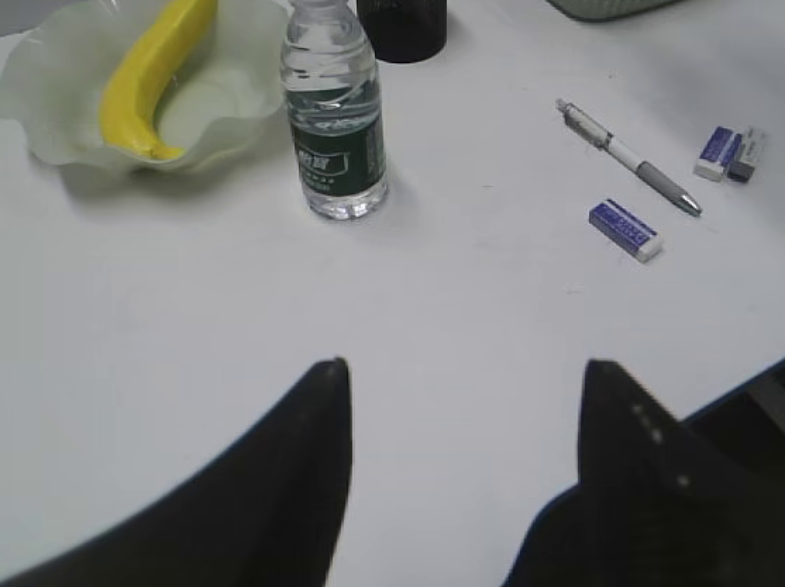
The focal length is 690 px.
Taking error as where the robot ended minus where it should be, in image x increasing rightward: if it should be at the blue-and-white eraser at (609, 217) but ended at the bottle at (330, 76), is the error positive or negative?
Negative
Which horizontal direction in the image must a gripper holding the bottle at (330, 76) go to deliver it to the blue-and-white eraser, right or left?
Right
